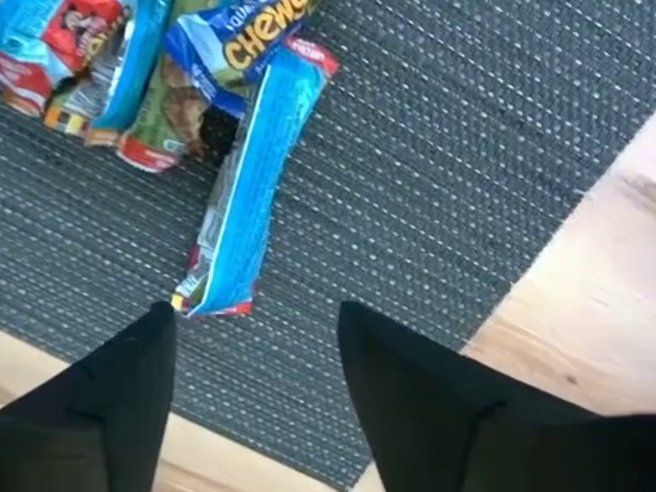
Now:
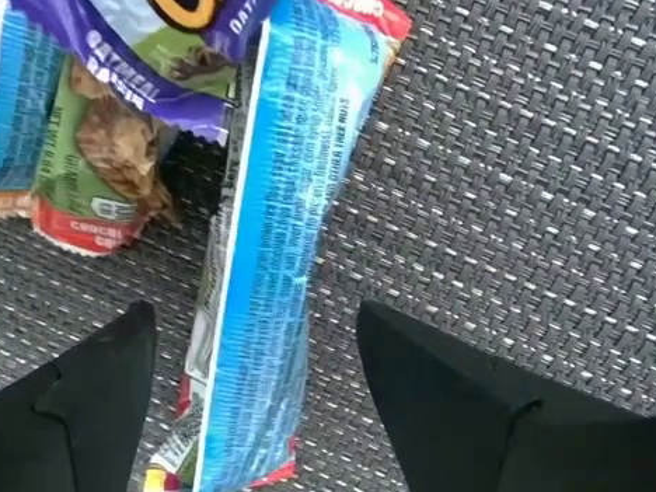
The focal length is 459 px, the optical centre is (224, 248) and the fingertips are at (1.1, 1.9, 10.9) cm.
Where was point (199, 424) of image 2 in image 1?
[206, 270]
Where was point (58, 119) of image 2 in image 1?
[152, 95]
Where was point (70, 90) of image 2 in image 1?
[161, 80]
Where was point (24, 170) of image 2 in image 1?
[124, 119]
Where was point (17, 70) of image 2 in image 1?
[134, 66]
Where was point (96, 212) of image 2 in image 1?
[164, 147]
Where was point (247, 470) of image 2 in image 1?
[229, 294]
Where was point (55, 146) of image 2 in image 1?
[149, 109]
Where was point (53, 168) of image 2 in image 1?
[147, 121]
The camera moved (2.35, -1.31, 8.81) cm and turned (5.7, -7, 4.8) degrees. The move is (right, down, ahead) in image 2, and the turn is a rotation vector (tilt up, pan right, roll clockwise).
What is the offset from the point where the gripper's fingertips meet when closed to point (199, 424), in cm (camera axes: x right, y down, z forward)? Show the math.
Same point in image 1: (206, 270)
Lens distortion: small
Corrected for the turn = (206, 270) rotated by (-5.7, 7, -4.8) degrees = (266, 315)
Parallax in y = 315 - 424 = -109 px
Pixels from centre = 315 - 248 = 67 px
Depth = (focal length × move down - pixels from centre × move ahead) / parallax = (459 × (-1.31) - 67 × 8.81) / (-109) = (-601.29 - 590.27) / (-109) = -1191.56 / (-109) = 10.9 cm
Right of the camera = (x - centre x) × depth / focal length = (199 - 224) × 10.9 / 459 = -0.6 cm
Down from the camera = (y - centre y) × depth / focal length = (424 - 248) × 10.9 / 459 = 4.2 cm
Offset = (right, down, depth) - fingertips = (-0.6, 4.2, 10.9) - (1.1, 1.9, 10.9) = (-1.7, 2.3, 0.0) cm
Is that point where the fingertips would close? no
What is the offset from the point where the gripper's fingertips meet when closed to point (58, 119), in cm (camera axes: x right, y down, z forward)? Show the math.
Same point in image 1: (152, 95)
Lens distortion: small
Corrected for the turn = (152, 95) rotated by (-5.7, 7, -4.8) degrees = (200, 150)
Parallax in x = 200 - 58 = 142 px
Pixels from centre = 200 - 224 = -24 px
Depth = (focal length × move right - pixels from centre × move ahead) / parallax = (459 × 2.35 - (-24) × 8.81) / 142 = (1078.65 - (-211.44)) / 142 = 1290.09 / 142 = 9.1 cm
Right of the camera = (x - centre x) × depth / focal length = (58 - 224) × 9.1 / 459 = -3.3 cm
Down from the camera = (y - centre y) × depth / focal length = (119 - 248) × 9.1 / 459 = -2.6 cm
Offset = (right, down, depth) - fingertips = (-3.3, -2.6, 9.1) - (1.1, 1.9, 10.9) = (-4.4, -4.5, -1.8) cm
Is that point where the fingertips would close? no
